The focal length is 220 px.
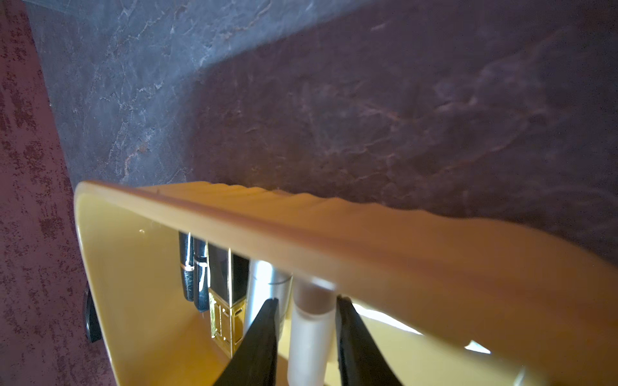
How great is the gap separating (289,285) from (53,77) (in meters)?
0.505

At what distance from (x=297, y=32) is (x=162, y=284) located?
0.182 meters

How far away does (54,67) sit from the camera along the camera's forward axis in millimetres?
335

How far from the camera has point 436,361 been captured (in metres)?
0.089

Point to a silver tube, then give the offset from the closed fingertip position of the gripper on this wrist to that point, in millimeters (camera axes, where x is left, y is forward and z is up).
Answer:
(264, 284), offset (20, 10, 7)

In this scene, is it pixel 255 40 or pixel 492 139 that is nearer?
pixel 492 139

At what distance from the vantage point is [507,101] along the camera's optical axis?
6.5 centimetres

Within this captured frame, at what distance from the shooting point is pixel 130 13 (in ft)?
0.579

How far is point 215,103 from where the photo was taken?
13.9 cm

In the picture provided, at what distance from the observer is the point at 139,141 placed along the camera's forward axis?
0.213m

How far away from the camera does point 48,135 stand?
44.0cm

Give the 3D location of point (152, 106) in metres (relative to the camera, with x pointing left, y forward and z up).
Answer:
(0.130, 0.185, 0.065)

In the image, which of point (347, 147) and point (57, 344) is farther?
point (57, 344)

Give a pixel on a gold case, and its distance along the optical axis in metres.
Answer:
[227, 321], 0.130 metres

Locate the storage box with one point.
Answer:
(334, 240)

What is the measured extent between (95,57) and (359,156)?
314 millimetres

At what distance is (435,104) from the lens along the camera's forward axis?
2.93 inches

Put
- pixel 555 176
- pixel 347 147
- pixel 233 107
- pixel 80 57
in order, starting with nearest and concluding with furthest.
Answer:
pixel 555 176, pixel 347 147, pixel 233 107, pixel 80 57

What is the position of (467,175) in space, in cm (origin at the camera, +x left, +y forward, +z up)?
(-5.5, 7.3, 0.4)

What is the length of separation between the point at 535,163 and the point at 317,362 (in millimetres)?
112
